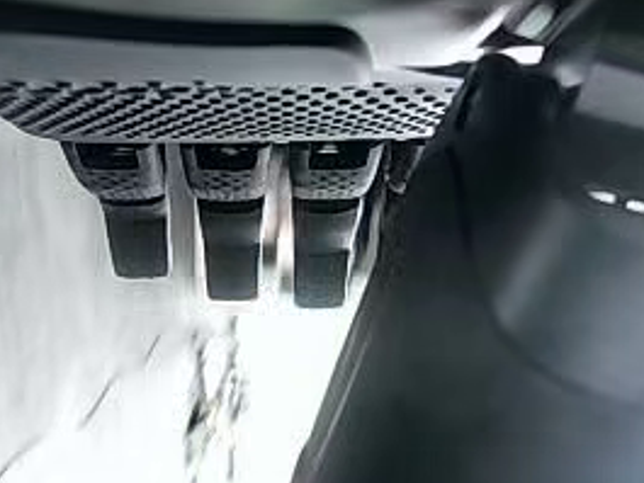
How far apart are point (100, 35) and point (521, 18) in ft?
0.115

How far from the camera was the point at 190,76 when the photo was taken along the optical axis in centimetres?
7.4

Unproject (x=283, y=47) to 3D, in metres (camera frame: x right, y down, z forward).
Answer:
(-0.003, -0.017, 0.065)

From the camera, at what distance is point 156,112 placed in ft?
0.297

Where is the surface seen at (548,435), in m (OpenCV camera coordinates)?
(0.018, 0.015, 0.058)

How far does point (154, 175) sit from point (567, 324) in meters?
0.116

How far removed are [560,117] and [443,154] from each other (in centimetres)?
1.0

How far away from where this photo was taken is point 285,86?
0.245 ft

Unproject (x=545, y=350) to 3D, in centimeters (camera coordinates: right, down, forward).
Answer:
(1.7, 0.8, 5.6)

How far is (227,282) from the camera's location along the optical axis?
19.6 cm

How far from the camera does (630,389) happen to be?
56 millimetres

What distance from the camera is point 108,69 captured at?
0.239 feet

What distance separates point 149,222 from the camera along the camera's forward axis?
0.181 meters

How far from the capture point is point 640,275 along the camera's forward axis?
0.169 feet

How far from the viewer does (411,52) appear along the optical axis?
0.063 metres

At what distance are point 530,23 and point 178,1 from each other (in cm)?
2.8
